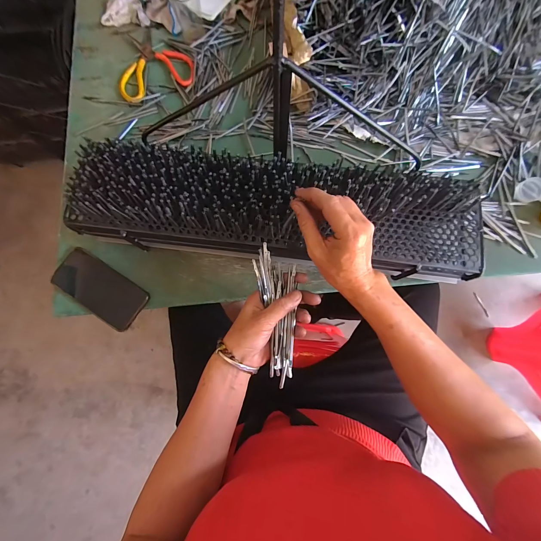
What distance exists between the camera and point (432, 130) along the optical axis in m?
0.499

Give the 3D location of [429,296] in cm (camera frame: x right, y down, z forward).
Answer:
(32.6, 5.4, 54.4)

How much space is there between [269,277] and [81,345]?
1064mm

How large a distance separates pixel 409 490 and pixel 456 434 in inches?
3.14

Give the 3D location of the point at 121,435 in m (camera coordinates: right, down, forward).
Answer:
(-0.557, 0.616, 0.988)

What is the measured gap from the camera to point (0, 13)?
802mm

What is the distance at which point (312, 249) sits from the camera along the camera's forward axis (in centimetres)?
29.1

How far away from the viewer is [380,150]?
502 mm

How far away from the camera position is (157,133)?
0.521 meters

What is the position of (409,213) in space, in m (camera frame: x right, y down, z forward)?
(0.202, -0.082, 0.385)

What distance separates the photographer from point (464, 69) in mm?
479

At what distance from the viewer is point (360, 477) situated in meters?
0.259

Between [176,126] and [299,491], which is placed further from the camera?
[176,126]

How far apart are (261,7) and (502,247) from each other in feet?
2.273

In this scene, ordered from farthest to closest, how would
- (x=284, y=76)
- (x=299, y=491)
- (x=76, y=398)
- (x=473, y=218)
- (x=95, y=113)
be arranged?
1. (x=76, y=398)
2. (x=95, y=113)
3. (x=473, y=218)
4. (x=284, y=76)
5. (x=299, y=491)

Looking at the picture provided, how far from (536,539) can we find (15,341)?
59.94 inches

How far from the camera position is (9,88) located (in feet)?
3.013

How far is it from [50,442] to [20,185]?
1.064m

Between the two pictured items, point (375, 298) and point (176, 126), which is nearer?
point (375, 298)

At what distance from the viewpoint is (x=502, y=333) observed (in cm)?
99.5

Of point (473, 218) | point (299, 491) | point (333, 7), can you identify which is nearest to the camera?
point (299, 491)

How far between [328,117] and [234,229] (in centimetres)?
30.8
